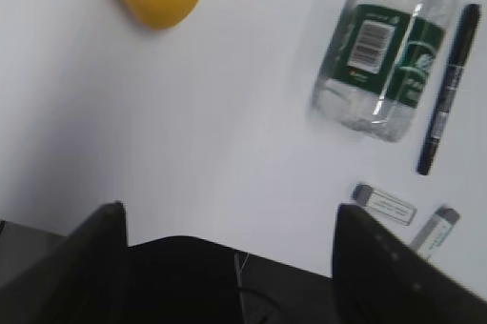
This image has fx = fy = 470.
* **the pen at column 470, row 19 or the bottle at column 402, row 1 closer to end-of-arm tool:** bottle
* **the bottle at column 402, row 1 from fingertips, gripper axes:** right 10.8 cm, up 3.6 cm, forward 19.4 cm
